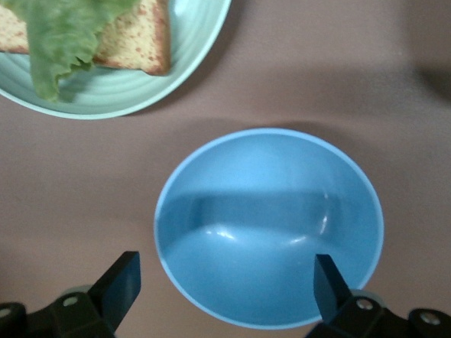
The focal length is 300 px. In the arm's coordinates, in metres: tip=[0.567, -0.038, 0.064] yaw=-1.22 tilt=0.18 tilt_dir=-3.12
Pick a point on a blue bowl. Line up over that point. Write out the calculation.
Blue bowl: pixel (263, 199)
Spot straight below the gripper: (237, 217)
Gap right in the picture ≈ 0.020 m
Gap up in the picture ≈ 0.013 m
Picture right, in the arm's axes = (cos(yaw), sin(yaw)) = (cos(-1.22), sin(-1.22)) = (0.344, -0.939)
Picture up, in the arm's axes = (-sin(yaw), cos(yaw)) = (0.939, 0.344)
Move = gap right * picture right + gap up * picture up = 0.020 * (0.344, -0.939) + 0.013 * (0.939, 0.344) = (0.019, -0.014) m
Target = tip + move = (0.567, -0.038) + (0.019, -0.014) = (0.586, -0.052) m
Length of the move = sqrt(0.019^2 + (-0.014)^2) = 0.024 m
Lined up before the move (within 0.02 m)? 0.024 >= 0.02, so no
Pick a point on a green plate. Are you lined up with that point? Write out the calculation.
Green plate: pixel (100, 92)
Spot straight below the gripper: (237, 217)
Gap right in the picture ≈ -0.091 m
Gap up in the picture ≈ 0.095 m
Picture right, in the arm's axes = (cos(yaw), sin(yaw)) = (cos(-1.22), sin(-1.22)) = (0.344, -0.939)
Picture up, in the arm's axes = (-sin(yaw), cos(yaw)) = (0.939, 0.344)
Move = gap right * picture right + gap up * picture up = -0.091 * (0.344, -0.939) + 0.095 * (0.939, 0.344) = (0.058, 0.118) m
Target = tip + move = (0.567, -0.038) + (0.058, 0.118) = (0.625, 0.080) m
Length of the move = sqrt(0.058^2 + 0.118^2) = 0.131 m
Lined up (within 0.02 m)? 0.131 >= 0.02, so no
